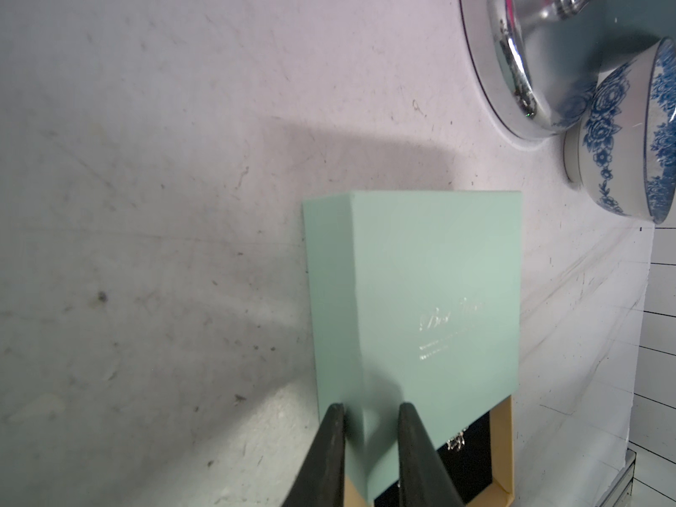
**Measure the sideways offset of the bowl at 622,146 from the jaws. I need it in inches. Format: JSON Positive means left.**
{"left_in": -6.9}

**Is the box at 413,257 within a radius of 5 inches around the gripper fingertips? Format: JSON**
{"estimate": true}

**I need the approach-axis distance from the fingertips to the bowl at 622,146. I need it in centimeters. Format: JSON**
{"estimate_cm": 13.1}

